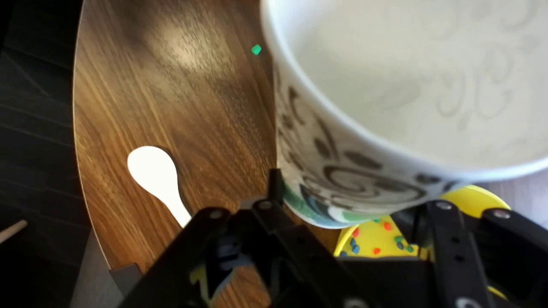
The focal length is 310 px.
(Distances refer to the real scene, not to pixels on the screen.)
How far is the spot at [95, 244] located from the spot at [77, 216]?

Approx. 46.1 cm

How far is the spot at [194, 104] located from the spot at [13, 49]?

Approx. 136.9 cm

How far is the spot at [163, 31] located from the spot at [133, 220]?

Approx. 17.4 cm

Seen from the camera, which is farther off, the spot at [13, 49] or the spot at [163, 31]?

The spot at [13, 49]

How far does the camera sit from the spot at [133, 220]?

Approx. 29.9 cm

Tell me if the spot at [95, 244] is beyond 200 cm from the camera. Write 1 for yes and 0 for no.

0

